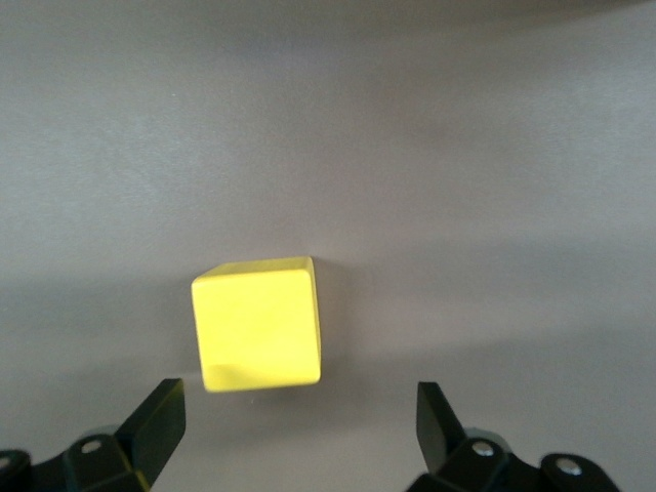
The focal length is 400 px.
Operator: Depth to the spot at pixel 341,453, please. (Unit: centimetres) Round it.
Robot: 22
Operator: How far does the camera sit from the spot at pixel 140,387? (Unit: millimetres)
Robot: 216
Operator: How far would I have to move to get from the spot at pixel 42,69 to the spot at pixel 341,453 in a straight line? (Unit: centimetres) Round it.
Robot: 26
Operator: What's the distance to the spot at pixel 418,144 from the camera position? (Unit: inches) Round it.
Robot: 8
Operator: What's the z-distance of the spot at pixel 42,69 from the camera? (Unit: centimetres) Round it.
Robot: 20
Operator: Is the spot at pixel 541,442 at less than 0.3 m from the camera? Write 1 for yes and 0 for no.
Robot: 1
